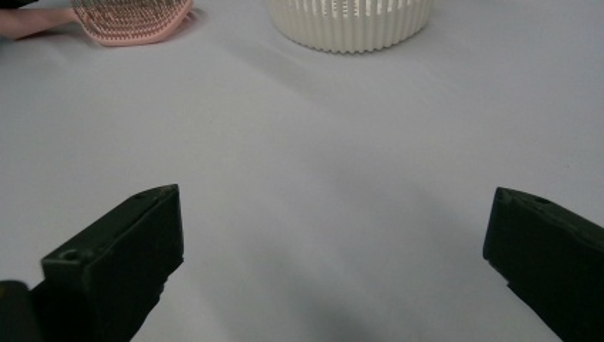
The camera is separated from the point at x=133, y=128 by 0.230 m.
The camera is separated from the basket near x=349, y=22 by 0.222 m.
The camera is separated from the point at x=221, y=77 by 0.253 m.
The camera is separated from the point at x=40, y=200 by 0.202 m.
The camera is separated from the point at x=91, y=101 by 0.262 m.
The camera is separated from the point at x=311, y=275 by 0.145 m.
